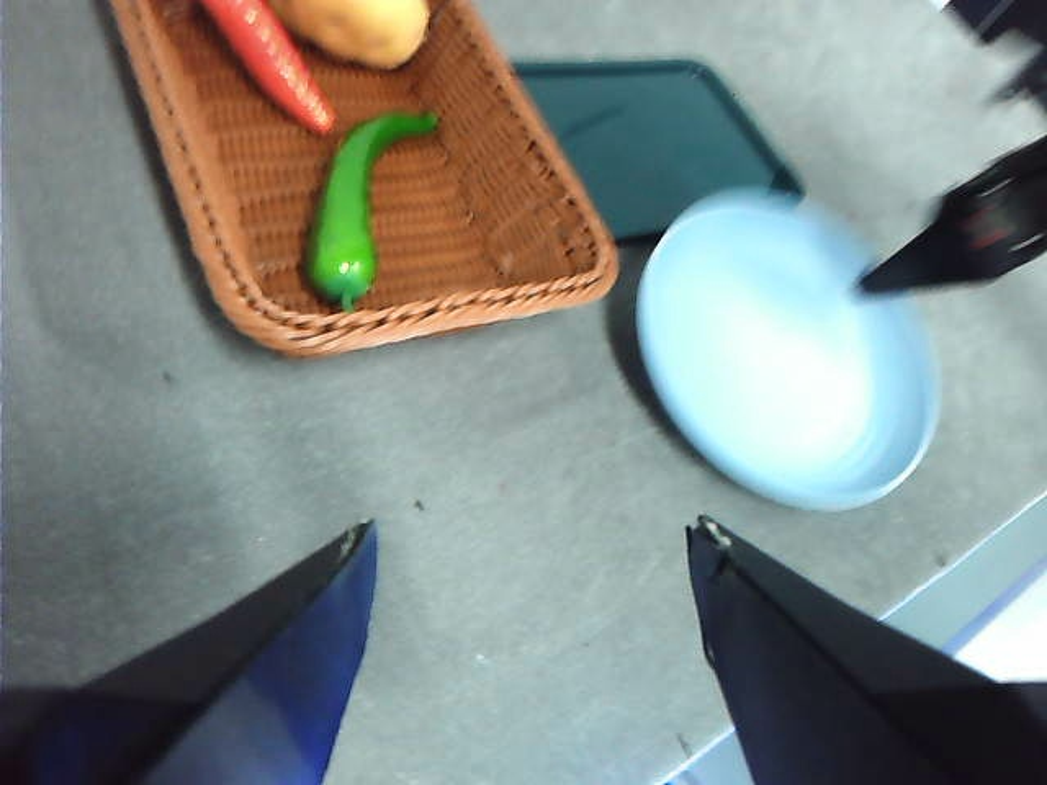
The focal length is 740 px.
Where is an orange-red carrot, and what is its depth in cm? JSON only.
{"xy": [269, 62], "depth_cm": 38.4}
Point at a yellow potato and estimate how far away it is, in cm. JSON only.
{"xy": [352, 25], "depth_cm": 41.3}
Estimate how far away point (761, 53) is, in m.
0.680
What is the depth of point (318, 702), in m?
0.103
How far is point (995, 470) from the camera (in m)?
0.516
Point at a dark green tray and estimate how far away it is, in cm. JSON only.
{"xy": [653, 138], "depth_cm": 54.3}
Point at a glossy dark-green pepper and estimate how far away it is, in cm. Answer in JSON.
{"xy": [347, 228], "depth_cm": 34.5}
